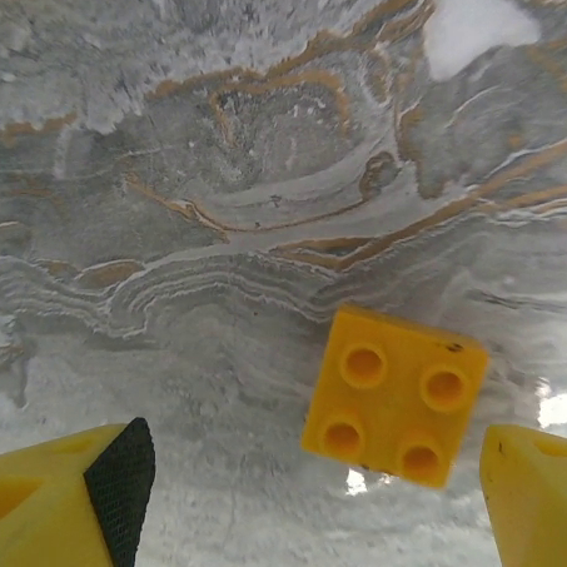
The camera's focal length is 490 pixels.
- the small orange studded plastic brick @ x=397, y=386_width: 31 mm
